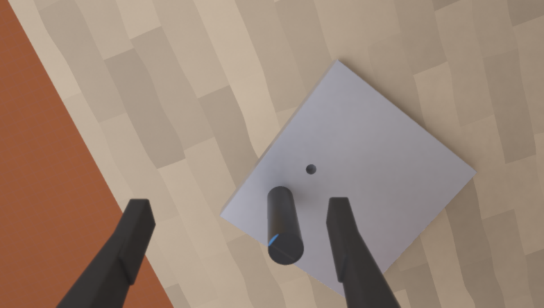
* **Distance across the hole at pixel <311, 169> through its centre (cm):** 0.7cm
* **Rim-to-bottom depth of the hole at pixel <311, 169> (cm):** 1.1cm
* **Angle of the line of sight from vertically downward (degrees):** 14°
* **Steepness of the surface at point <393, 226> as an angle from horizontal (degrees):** 0°
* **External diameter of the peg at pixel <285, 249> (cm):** 1.7cm
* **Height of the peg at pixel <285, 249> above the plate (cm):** 6.3cm
